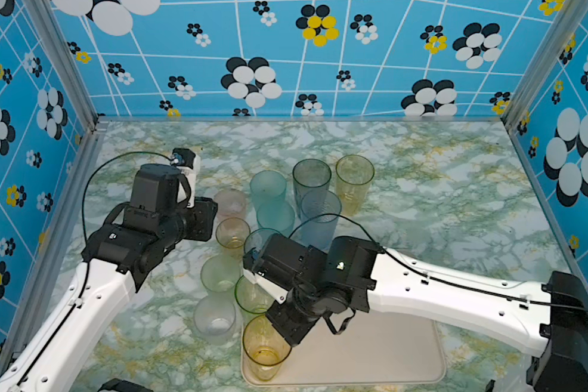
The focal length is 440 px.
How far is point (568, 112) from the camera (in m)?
1.033
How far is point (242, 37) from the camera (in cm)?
107.9
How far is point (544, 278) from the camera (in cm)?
93.7
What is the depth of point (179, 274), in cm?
94.3
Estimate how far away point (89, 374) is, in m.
0.815
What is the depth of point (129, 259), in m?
0.528
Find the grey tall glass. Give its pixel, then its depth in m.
(309, 175), 0.980 m
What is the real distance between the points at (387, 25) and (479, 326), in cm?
76.9
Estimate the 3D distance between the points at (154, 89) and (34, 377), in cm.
87.7
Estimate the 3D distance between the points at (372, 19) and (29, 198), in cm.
88.8
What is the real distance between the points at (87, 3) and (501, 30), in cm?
97.2
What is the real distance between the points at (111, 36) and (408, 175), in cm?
81.5
